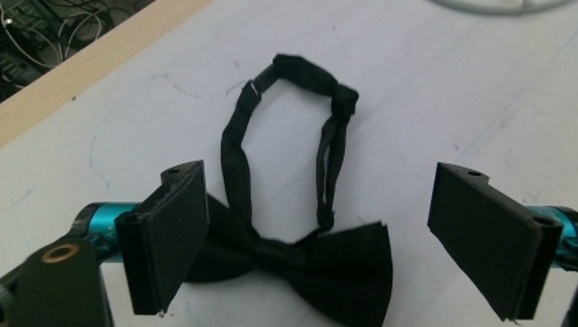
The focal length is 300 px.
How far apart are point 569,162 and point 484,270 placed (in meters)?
0.118

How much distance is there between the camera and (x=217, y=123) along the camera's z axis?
0.603 ft

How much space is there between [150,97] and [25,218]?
0.338ft

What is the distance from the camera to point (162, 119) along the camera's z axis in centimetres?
19.1

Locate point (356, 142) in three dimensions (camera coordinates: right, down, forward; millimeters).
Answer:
(38, -12, 166)

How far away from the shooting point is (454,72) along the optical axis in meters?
0.176

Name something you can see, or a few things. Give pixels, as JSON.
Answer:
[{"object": "black bow tie", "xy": [300, 263]}]

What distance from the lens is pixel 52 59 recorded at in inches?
45.80

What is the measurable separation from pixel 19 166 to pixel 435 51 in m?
0.276

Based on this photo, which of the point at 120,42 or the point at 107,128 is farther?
the point at 120,42

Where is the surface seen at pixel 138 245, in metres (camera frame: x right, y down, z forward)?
(-0.033, 0.018, 0.064)

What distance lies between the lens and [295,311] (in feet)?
0.447

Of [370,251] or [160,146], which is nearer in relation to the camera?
[370,251]

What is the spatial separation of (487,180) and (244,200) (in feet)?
0.347

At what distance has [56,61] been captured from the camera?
1154 millimetres

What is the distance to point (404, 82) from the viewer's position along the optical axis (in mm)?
178

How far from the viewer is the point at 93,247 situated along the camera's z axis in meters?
0.062

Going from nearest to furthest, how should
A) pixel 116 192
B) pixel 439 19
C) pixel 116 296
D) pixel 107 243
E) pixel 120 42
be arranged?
pixel 107 243 → pixel 116 296 → pixel 116 192 → pixel 439 19 → pixel 120 42
